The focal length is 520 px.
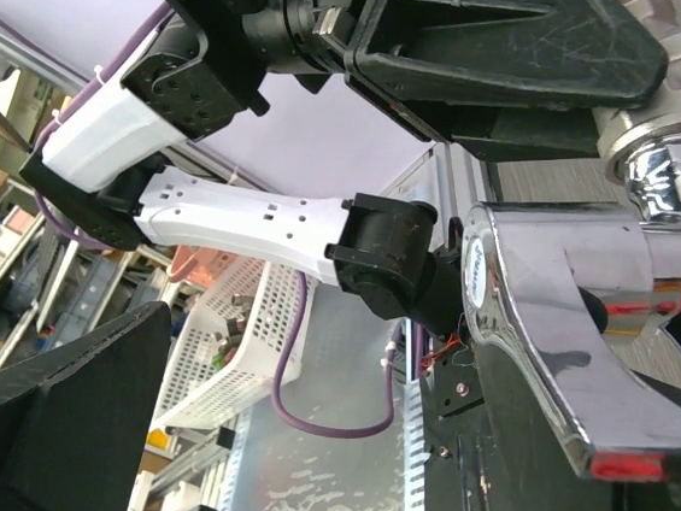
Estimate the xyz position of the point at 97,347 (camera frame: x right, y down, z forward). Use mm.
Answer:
(-50, 19, 106)

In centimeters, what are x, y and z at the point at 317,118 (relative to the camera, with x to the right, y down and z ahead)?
(-3.2, -18.8, 71.3)

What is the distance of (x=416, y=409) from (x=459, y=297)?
0.371ft

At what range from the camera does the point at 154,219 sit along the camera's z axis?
0.46m

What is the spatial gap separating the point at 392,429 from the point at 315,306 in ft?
1.06

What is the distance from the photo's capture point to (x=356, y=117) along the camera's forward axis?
2.316ft

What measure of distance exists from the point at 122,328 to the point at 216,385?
0.61m

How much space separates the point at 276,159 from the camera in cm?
76.7

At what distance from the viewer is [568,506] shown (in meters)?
0.09

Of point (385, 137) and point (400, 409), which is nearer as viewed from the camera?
point (400, 409)

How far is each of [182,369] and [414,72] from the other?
2.894 ft

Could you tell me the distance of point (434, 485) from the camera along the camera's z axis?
16.47 inches

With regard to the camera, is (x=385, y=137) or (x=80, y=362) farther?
(x=385, y=137)

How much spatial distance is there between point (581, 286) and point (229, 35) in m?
0.22

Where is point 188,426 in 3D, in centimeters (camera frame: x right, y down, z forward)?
(-24.3, 27.2, 82.8)

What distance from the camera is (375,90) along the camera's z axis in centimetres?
16.9

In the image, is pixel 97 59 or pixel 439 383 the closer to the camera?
pixel 439 383

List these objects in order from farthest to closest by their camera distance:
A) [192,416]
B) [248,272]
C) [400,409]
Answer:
[248,272] > [192,416] > [400,409]

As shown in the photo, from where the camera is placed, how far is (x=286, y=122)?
0.72 m

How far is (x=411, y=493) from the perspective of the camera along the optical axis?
43.7cm

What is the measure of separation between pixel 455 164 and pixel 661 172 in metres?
0.55

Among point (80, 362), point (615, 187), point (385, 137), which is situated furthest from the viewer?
point (385, 137)

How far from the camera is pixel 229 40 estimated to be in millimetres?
258
